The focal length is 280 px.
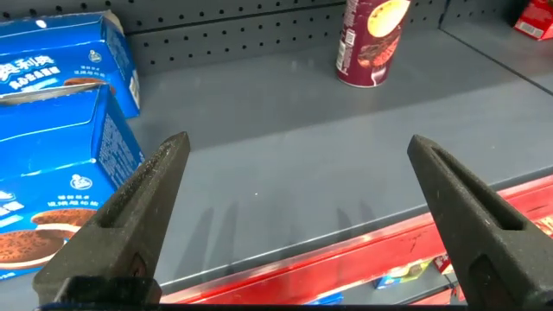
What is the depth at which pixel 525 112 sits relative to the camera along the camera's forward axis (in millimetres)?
299

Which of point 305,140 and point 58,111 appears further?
point 305,140

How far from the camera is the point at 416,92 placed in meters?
0.322

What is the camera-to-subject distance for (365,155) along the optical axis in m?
0.259

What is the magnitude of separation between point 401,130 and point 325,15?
0.653 ft

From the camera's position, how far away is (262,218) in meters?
0.217

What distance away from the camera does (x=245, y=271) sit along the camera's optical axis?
0.618 feet

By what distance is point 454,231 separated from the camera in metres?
0.092

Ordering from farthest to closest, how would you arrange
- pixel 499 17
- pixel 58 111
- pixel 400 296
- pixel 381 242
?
pixel 400 296 > pixel 499 17 > pixel 381 242 > pixel 58 111

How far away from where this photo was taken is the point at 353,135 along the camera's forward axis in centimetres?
27.7

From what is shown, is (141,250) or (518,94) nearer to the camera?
(141,250)

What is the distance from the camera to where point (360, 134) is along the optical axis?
0.277 metres

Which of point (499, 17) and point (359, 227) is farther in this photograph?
point (499, 17)

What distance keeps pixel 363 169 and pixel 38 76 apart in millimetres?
296

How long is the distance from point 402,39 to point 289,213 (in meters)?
0.334

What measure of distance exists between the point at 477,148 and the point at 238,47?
29.6 cm

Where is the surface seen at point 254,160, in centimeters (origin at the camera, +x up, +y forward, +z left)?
(-0.1, 25.6, 1.9)

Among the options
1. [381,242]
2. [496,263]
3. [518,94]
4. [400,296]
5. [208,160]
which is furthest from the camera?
[400,296]

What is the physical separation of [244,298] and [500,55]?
1.442ft

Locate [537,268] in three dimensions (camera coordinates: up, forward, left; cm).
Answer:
(-2.6, 6.7, -6.2)

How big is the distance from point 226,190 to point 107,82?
0.159 m

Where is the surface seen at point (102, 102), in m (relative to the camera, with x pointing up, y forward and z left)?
(0.035, 0.174, 0.107)

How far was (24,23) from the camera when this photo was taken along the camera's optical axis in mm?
256
